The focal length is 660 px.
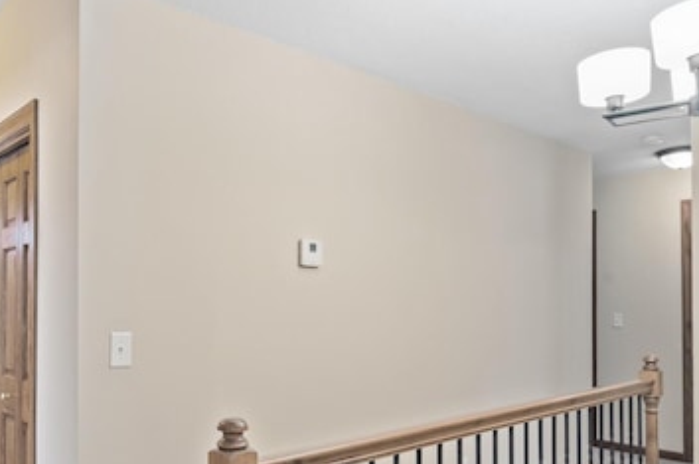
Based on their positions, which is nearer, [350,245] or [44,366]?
[44,366]

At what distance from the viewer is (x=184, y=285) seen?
238 centimetres

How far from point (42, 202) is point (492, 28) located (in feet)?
6.28

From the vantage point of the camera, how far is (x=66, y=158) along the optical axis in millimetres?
2181

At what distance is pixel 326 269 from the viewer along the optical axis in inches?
116

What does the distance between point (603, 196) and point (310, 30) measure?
393 centimetres

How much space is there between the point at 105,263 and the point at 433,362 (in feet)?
6.39

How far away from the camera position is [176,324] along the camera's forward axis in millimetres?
2335

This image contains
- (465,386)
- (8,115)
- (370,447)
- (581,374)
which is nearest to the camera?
(370,447)

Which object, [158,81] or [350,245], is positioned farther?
[350,245]

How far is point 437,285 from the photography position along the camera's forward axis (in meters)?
3.58

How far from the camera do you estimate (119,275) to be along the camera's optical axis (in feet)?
7.14

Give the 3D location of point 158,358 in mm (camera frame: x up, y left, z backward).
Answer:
(-453, 686, -2268)

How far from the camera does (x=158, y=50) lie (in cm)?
240

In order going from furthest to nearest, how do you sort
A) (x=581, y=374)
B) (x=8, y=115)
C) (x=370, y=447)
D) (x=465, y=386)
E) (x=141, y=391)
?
(x=581, y=374) → (x=465, y=386) → (x=8, y=115) → (x=141, y=391) → (x=370, y=447)

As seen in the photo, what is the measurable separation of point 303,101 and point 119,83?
2.98 feet

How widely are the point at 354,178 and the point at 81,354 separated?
1.55 m

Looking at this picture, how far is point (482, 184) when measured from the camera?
3.99 meters

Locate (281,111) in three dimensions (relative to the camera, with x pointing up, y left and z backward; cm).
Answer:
(50, 30, -284)

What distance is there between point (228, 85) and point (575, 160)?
3003 millimetres

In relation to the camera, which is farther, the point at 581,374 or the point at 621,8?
the point at 581,374

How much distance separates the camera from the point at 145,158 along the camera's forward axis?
2.30 meters

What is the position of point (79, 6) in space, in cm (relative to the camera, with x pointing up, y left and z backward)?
(74, 90, -219)
